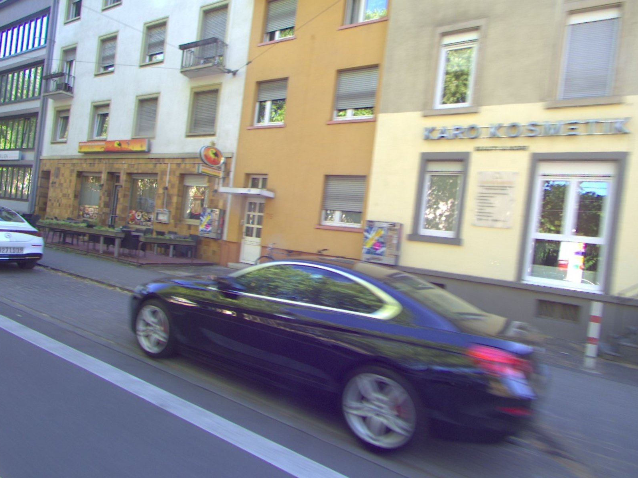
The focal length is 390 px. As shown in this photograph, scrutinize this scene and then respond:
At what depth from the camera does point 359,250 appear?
11252 mm

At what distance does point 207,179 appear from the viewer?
1371 centimetres

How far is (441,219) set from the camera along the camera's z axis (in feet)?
31.5

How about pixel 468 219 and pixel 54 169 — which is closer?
pixel 468 219

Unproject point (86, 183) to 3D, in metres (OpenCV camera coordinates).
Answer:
(-11.58, -2.65, 19.80)

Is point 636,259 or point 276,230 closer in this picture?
point 636,259

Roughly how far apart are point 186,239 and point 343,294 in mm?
8993

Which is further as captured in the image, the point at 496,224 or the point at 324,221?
the point at 324,221

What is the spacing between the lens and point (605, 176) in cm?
791

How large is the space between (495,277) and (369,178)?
4372 mm

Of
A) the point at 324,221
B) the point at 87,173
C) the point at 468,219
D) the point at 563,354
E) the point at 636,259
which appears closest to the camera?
the point at 563,354

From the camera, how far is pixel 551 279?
8.25 m

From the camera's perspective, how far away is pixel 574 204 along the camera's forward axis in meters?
8.15

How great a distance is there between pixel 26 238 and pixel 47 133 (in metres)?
15.7

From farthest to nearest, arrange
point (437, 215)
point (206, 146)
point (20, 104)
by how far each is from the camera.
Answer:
1. point (20, 104)
2. point (206, 146)
3. point (437, 215)

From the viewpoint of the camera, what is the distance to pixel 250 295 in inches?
154

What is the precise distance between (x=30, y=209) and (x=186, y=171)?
12.3m

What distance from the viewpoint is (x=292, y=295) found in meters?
4.94

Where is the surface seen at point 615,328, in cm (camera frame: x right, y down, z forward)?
(567, 164, 743)

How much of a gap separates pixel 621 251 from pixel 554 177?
75.4 inches

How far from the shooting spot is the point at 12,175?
23.5m

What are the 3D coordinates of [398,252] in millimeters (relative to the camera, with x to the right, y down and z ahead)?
(1964, 318, 9652)

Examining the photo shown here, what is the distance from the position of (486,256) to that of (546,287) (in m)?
1.32
